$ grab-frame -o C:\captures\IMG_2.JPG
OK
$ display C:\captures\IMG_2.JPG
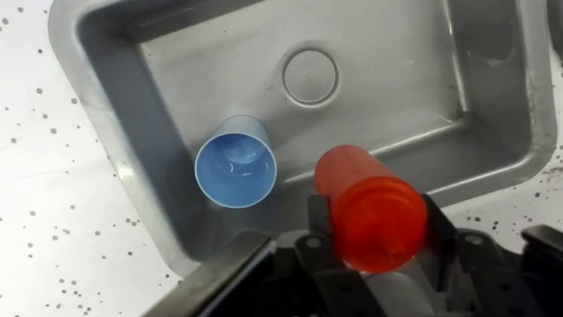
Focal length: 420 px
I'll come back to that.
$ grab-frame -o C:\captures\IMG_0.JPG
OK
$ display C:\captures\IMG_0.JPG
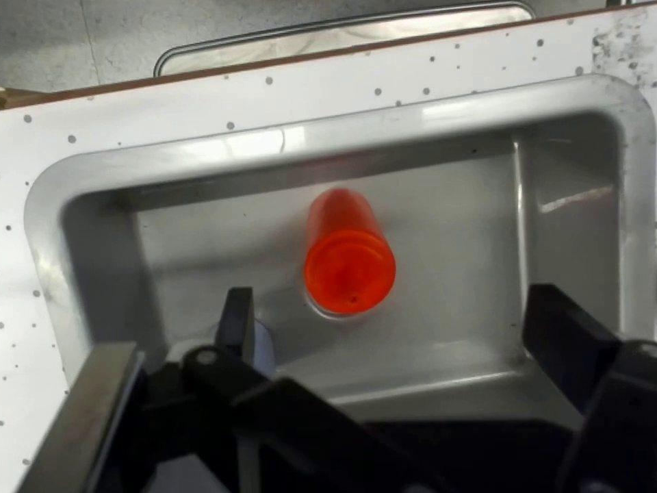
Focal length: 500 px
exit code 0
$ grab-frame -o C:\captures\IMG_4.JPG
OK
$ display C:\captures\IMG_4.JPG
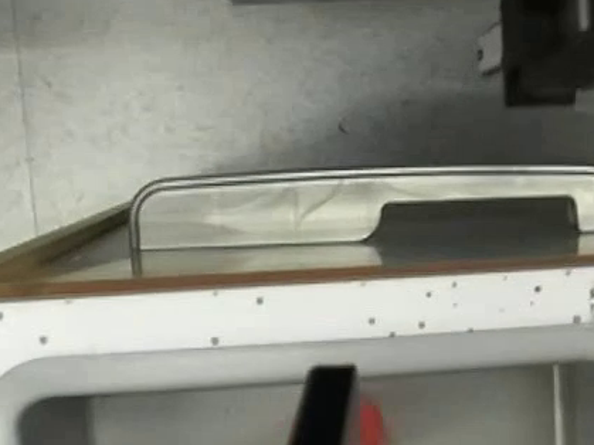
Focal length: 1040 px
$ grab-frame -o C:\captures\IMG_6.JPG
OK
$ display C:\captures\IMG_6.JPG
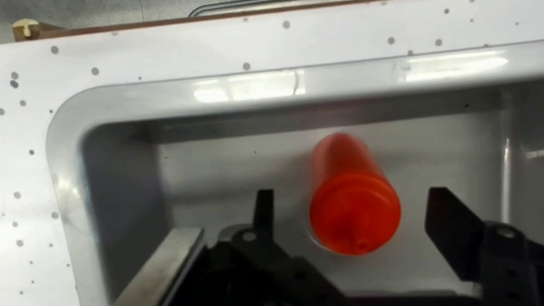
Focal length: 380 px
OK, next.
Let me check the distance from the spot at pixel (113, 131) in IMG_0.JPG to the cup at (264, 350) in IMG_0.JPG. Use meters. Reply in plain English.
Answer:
distance from the spot at pixel (113, 131) in IMG_0.JPG to the cup at (264, 350) in IMG_0.JPG is roughly 0.137 meters
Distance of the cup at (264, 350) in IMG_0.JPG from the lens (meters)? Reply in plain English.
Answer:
The distance between the lens and the cup at (264, 350) in IMG_0.JPG is 0.271 meters.
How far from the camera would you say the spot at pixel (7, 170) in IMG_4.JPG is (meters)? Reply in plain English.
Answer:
The distance from the camera to the spot at pixel (7, 170) in IMG_4.JPG comes out to 0.998 meters.
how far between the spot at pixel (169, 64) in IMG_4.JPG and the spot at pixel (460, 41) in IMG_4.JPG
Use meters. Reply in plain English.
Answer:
A straight line from the spot at pixel (169, 64) in IMG_4.JPG to the spot at pixel (460, 41) in IMG_4.JPG would be 0.261 meters long.
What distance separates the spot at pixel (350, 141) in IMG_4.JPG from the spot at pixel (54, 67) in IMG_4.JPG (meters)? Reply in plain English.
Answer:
distance from the spot at pixel (350, 141) in IMG_4.JPG to the spot at pixel (54, 67) in IMG_4.JPG is roughly 0.267 meters
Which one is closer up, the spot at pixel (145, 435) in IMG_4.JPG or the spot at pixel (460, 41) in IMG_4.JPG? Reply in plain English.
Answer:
Of the spot at pixel (145, 435) in IMG_4.JPG and the spot at pixel (460, 41) in IMG_4.JPG, the shallower in depth is the spot at pixel (145, 435) in IMG_4.JPG.
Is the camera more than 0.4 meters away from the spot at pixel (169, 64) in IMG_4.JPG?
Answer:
Yep
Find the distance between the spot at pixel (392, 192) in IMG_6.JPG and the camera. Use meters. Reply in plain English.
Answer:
The spot at pixel (392, 192) in IMG_6.JPG has a depth from the camera of 0.133 meters.
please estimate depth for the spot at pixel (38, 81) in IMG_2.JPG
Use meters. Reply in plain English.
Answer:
The spot at pixel (38, 81) in IMG_2.JPG has a depth from the camera of 0.233 meters.
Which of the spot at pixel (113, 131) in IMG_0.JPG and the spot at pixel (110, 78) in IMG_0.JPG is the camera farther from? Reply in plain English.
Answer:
Between the spot at pixel (113, 131) in IMG_0.JPG and the spot at pixel (110, 78) in IMG_0.JPG, the object deeper in the scene is the spot at pixel (110, 78) in IMG_0.JPG.
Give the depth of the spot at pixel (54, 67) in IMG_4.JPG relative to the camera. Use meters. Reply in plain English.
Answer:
The photo places the spot at pixel (54, 67) in IMG_4.JPG at a depth of 0.979 meters.
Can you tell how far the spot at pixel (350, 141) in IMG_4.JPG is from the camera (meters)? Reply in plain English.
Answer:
The distance between the lens and the spot at pixel (350, 141) in IMG_4.JPG is 0.966 meters.
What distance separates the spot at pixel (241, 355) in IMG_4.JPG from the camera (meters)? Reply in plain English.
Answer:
In camera coordinates, the spot at pixel (241, 355) in IMG_4.JPG has a depth of 0.393 meters.
